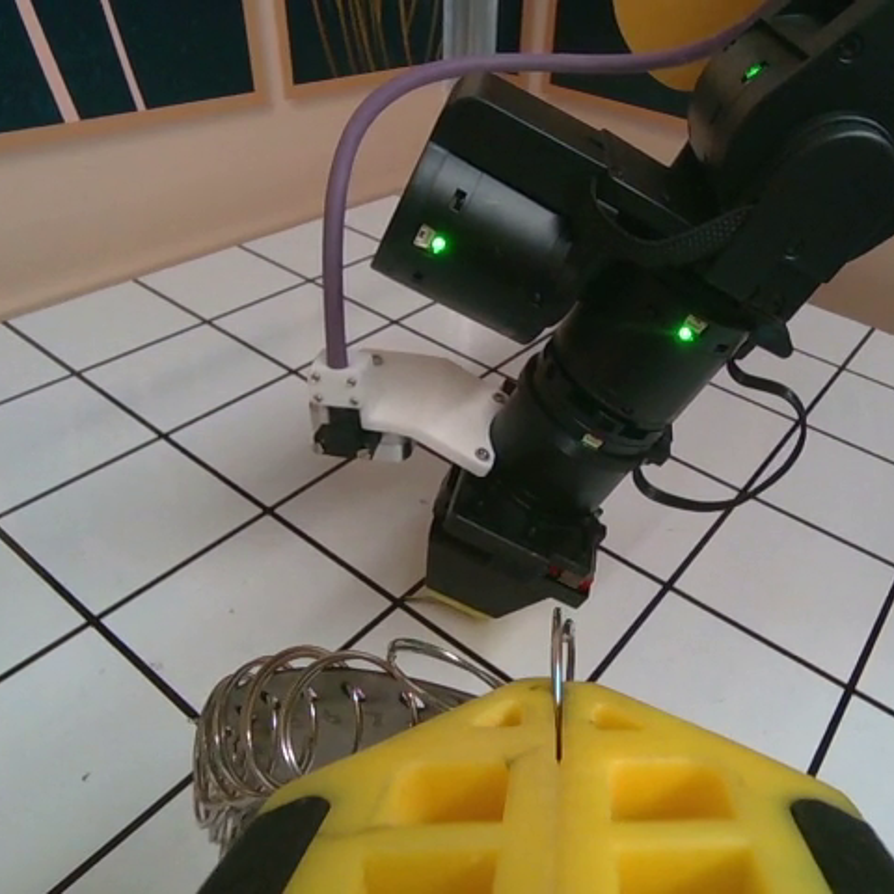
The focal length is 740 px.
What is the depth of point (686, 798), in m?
0.07
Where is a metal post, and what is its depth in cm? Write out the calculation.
Pixel: (474, 36)
Opposite edges: (444, 28), (496, 28)
Size in the image = 496 − 444 = 52 px
True size ≈ 5.8 cm
Depth = focal length × true size ÷ size in the image = 740 × 5.8 ÷ 52 = 82.5 cm
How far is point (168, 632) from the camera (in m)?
0.34
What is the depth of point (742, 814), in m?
0.06
